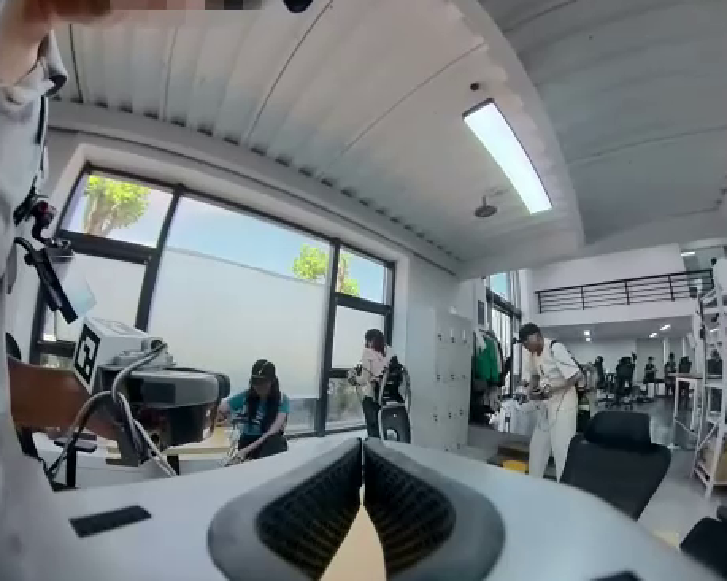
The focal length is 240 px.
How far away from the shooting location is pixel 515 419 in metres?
2.943

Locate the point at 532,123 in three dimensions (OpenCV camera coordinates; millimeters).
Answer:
(1213, -1258, 1389)

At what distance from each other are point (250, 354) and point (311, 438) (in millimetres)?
1056

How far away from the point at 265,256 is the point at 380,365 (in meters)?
1.537

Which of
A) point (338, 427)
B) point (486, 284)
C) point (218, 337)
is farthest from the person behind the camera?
point (486, 284)

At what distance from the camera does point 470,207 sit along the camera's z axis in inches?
98.34

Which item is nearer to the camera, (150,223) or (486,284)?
(150,223)

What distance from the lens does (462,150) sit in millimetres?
1796

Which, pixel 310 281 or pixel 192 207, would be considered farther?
pixel 310 281

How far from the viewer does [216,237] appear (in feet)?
6.641

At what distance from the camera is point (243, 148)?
187.5 centimetres

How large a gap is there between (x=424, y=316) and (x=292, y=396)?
5.553ft

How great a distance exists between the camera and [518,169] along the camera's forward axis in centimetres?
143.9

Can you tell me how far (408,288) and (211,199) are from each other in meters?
2.383

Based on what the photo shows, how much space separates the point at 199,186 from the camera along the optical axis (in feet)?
6.029

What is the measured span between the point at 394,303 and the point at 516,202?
1882 mm

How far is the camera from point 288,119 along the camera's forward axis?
164.3 cm

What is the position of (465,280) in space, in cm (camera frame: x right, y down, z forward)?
(164.6, -18.8, 372.1)

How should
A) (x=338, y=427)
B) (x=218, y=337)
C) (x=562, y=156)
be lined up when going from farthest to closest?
(x=338, y=427) → (x=218, y=337) → (x=562, y=156)

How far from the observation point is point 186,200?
6.140 feet

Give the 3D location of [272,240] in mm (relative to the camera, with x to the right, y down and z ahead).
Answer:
(-923, -520, 2367)

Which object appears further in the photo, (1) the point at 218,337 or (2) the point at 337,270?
(2) the point at 337,270

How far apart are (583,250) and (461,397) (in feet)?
7.939
